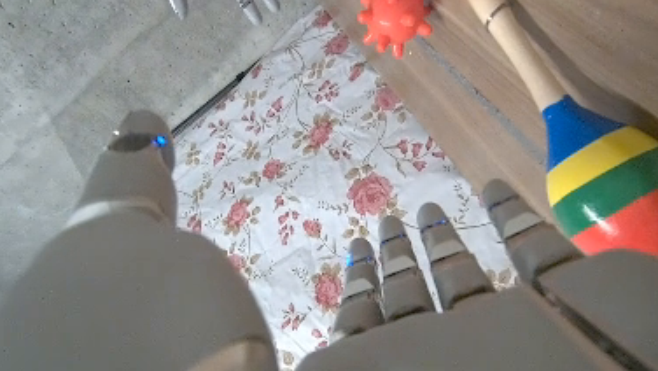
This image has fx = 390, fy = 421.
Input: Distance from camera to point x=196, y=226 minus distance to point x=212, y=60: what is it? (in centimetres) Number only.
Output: -15.1
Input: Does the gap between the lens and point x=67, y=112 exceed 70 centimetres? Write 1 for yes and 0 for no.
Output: 1
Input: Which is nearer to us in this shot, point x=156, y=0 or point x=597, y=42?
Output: point x=597, y=42
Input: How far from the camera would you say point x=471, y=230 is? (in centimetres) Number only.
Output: 61.7
